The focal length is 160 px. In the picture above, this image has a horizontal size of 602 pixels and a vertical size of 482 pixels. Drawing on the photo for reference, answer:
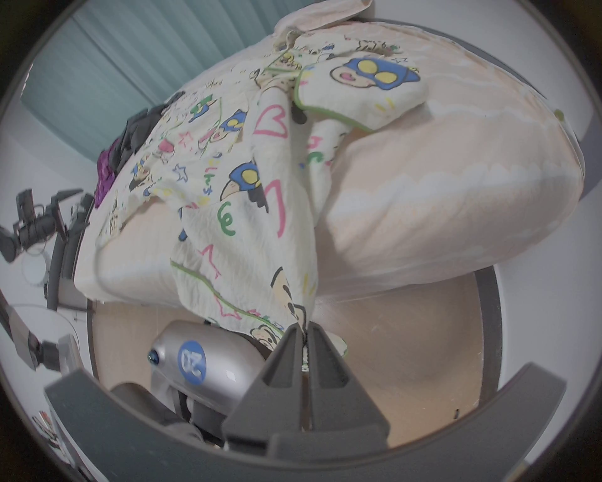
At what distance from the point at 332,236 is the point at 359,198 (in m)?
0.026

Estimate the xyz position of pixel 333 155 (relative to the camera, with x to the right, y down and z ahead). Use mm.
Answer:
(20, -53, 93)

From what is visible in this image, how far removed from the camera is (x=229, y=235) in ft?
0.346

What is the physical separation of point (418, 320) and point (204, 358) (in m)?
0.540

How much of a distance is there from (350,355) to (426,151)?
0.500m

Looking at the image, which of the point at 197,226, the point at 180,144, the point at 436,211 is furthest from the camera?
the point at 180,144

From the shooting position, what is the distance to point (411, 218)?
8.1cm

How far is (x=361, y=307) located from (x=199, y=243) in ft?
1.480

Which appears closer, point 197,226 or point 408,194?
point 408,194

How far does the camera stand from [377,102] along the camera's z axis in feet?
0.230

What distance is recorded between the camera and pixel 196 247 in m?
0.103

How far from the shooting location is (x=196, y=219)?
0.346 ft

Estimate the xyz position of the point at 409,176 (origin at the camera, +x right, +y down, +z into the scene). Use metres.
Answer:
(0.063, -0.037, 0.079)

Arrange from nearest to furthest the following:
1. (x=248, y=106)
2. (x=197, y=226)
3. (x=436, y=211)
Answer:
(x=436, y=211) → (x=197, y=226) → (x=248, y=106)

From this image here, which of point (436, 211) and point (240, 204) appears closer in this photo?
point (436, 211)

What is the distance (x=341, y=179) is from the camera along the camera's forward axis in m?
0.090

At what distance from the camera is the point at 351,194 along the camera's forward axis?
8.7 cm

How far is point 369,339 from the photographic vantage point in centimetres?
39.4

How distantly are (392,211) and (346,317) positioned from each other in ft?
1.415

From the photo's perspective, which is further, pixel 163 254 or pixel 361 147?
pixel 163 254

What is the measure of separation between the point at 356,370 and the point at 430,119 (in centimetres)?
54.9

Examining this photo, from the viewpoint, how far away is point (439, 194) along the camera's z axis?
74mm

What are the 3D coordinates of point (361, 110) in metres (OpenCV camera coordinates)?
(0.035, -0.073, 0.073)
